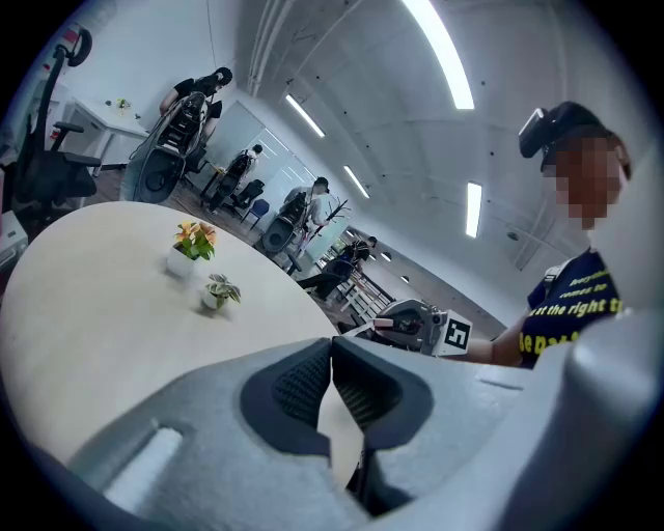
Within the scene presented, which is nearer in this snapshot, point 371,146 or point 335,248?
point 371,146

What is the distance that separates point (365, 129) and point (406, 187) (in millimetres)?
1941

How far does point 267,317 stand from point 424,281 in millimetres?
4789

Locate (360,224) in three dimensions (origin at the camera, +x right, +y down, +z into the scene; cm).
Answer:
(105.6, -131.6, 547.8)

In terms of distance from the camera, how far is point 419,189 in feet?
12.013

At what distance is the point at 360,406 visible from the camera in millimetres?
70

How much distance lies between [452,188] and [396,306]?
3.915 m

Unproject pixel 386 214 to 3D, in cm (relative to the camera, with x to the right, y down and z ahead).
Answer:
(197.8, -168.3, 530.3)

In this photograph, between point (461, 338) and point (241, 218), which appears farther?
point (241, 218)

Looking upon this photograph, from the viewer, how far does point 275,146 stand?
3.588 metres

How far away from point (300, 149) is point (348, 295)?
4.402m

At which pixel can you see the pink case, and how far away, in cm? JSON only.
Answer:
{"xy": [384, 325], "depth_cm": 26.2}

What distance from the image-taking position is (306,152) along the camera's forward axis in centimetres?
405.1

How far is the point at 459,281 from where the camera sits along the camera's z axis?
121.68 inches

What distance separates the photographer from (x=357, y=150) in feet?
12.513

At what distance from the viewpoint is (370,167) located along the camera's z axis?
4.137 meters

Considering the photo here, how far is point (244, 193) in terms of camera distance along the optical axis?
336.3 centimetres

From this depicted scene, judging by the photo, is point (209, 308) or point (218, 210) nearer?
point (209, 308)
